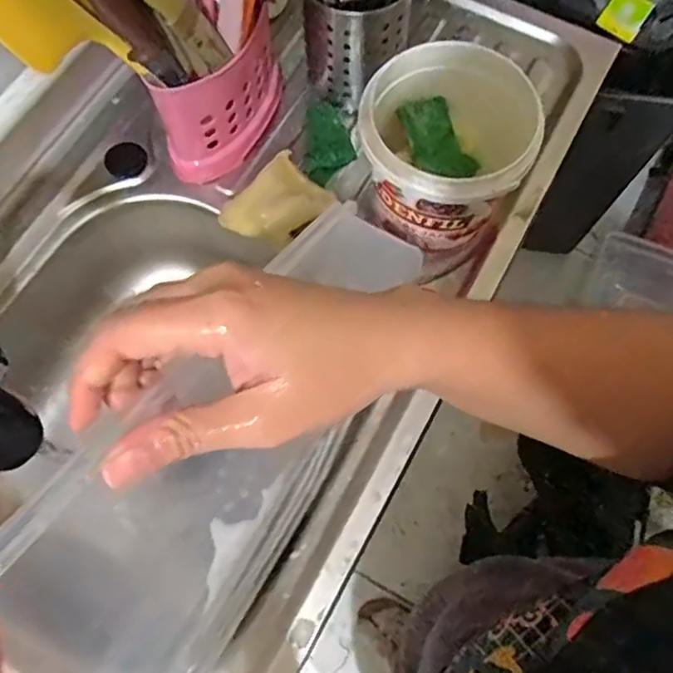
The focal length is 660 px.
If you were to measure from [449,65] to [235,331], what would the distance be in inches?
14.29

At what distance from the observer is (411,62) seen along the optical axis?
0.51 metres

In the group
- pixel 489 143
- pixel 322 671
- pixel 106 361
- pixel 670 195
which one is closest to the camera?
pixel 106 361

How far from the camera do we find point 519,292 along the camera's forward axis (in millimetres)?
1462

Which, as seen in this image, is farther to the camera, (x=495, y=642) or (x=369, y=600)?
(x=369, y=600)

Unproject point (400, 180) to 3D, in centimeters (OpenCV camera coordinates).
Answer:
(4.5, -11.1, 47.1)

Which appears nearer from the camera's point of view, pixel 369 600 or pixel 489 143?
pixel 489 143

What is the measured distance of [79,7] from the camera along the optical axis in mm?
390

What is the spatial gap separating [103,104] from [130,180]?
72mm

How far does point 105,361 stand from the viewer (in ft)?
0.77

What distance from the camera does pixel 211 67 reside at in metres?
0.49

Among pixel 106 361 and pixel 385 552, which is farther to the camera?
pixel 385 552

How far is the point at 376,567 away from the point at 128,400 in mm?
1000

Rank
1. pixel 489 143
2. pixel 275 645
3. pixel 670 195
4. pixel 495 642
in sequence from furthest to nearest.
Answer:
pixel 670 195
pixel 489 143
pixel 275 645
pixel 495 642

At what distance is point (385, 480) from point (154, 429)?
0.946 feet

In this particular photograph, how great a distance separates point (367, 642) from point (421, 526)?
219 mm

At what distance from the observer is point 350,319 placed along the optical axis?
0.860ft

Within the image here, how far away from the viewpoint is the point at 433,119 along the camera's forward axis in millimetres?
544

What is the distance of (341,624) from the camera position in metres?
1.14

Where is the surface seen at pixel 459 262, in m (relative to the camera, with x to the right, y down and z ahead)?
(0.108, -0.064, 0.577)

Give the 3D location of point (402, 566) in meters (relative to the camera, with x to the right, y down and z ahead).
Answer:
(0.118, 0.411, 1.179)

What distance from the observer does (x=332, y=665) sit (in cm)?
112.6

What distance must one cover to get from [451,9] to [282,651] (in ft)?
2.00
